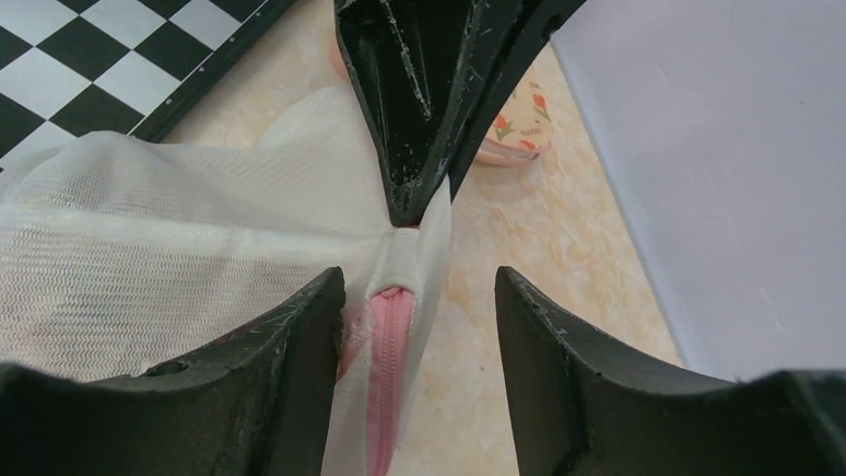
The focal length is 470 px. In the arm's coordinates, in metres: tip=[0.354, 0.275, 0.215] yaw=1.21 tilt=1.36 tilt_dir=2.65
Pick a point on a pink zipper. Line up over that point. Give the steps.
Pink zipper: pixel (392, 301)
Spot straight below the gripper: (420, 281)
Error right in the image: about -0.013 m
Error up in the image: about -0.009 m
Image right, in the arm's axes = (cos(yaw), sin(yaw)) = (cos(1.21), sin(1.21)) = (0.353, 0.936)
Image up, in the arm's axes = (-sin(yaw), cos(yaw)) = (-0.936, 0.353)
Move = error right * image right + error up * image up = -0.013 * (0.353, 0.936) + (-0.009) * (-0.936, 0.353) = (0.004, -0.015) m
Target = tip + move = (0.354, 0.275) + (0.004, -0.015) = (0.358, 0.260) m
Distance to move = sqrt(0.004^2 + (-0.015)^2) = 0.016 m
Already lined up (within 0.02 m)? 0.016 < 0.02, so yes
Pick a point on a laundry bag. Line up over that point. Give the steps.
Laundry bag: pixel (144, 241)
Spot straight below the gripper: (420, 281)
Error right in the image: about -0.077 m
Error up in the image: about 0.009 m
Image right, in the arm's axes = (cos(yaw), sin(yaw)) = (cos(1.21), sin(1.21)) = (0.353, 0.936)
Image up, in the arm's axes = (-sin(yaw), cos(yaw)) = (-0.936, 0.353)
Move = error right * image right + error up * image up = -0.077 * (0.353, 0.936) + 0.009 * (-0.936, 0.353) = (-0.036, -0.069) m
Target = tip + move = (0.354, 0.275) + (-0.036, -0.069) = (0.318, 0.206) m
Distance to move = sqrt((-0.036)^2 + (-0.069)^2) = 0.078 m
Already lined up (within 0.02 m)? 0.078 >= 0.02, so no
